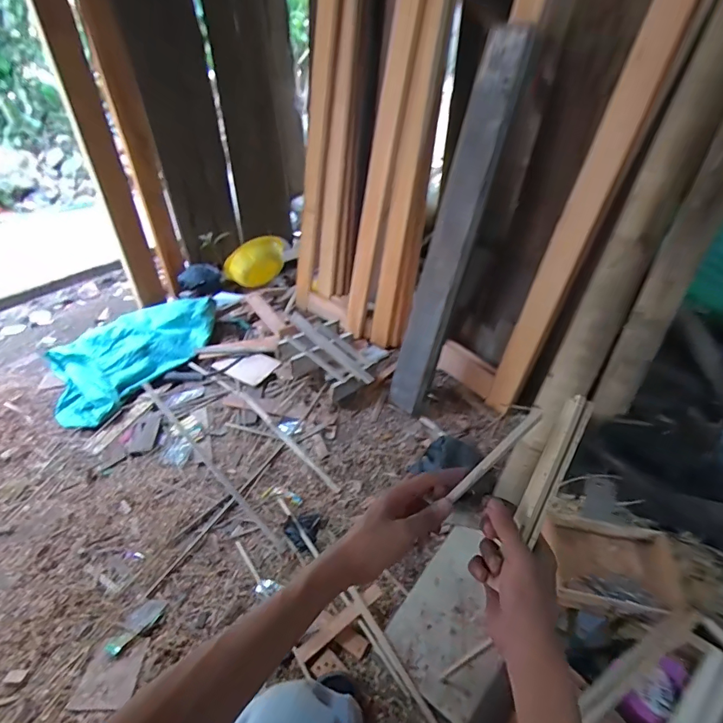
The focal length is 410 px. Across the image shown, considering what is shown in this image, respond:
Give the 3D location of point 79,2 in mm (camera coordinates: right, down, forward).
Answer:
(-987, -1254, 1440)

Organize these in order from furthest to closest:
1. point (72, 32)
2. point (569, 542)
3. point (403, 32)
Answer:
1. point (72, 32)
2. point (403, 32)
3. point (569, 542)

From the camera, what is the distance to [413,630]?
2.745 feet

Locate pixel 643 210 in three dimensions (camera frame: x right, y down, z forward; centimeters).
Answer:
(52.8, -28.4, 77.1)

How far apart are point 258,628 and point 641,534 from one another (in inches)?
21.39

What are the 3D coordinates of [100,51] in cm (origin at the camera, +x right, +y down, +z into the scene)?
(-97.7, -116.0, 154.2)

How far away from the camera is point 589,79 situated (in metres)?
1.038

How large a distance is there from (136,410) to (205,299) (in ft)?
1.574

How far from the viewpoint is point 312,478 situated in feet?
3.683

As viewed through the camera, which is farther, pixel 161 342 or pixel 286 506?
pixel 161 342

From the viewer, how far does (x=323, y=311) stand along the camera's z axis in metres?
1.702

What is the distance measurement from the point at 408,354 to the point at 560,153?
27.73 inches

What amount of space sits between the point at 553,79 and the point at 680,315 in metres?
0.713

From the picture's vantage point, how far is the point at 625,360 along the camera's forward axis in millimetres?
1007

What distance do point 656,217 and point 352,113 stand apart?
1.012 metres

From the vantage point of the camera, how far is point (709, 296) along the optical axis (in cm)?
128.3

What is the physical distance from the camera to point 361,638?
0.844 m

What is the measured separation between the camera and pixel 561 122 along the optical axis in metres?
1.115

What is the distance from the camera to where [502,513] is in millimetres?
387

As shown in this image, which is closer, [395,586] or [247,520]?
[395,586]

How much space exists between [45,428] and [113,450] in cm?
22.0

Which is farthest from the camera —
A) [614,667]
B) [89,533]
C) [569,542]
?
[89,533]

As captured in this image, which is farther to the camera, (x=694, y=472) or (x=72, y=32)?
(x=72, y=32)
